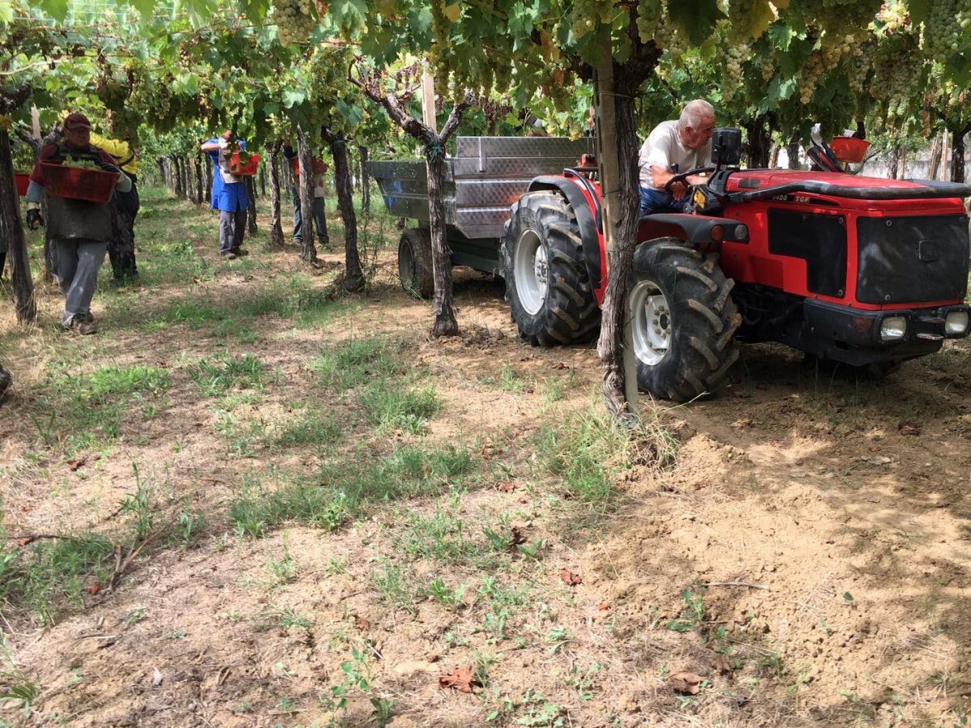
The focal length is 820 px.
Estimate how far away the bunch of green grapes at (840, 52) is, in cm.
400.0
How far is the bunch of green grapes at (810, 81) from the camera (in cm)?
421.9
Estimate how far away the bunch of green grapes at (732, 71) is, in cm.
430.1
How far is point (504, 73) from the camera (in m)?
4.008
